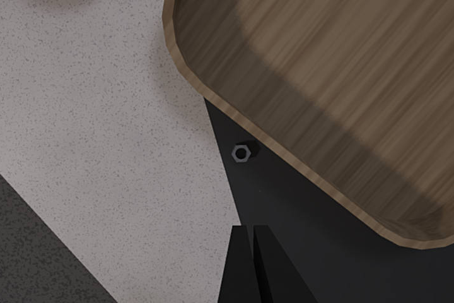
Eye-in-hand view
Input: Horizontally speaking, is the tray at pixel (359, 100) right of the tool tip? Return a boolean.
Output: true
Input: The tray: how far in front of the fingers, along the direction the hand points (inches)? Tell me briefly.
Output: The tray is 5.7 inches ahead.
Input: Which way should you move, and how far in each direction, so you point directly at the spot at pixel (275, 7) (inches)? Tell me briefly.
Output: Roughly 1.1 inches to the right and 4.2 inches up.
Input: Left or right: where is the spot at pixel (334, 102) relative to the jaws? Tell me briefly.
Output: It's right for the spot at pixel (334, 102).
Input: Does pointing the jaws straight at the tray require an upward or a downward shift in the gripper camera image? Tell me briefly.
Output: Looks like up.
Input: How long is a straight line from the fingertips to the nut (inches)? Tell me briefly.
Output: Looks like 5.6 inches.
Input: Determine the vertical component, in the gripper camera image, of the spot at pixel (334, 102)'s offset from the gripper's pointing line. Answer in inches. Tell me briefly.
Output: Should be 1.6 inches up.
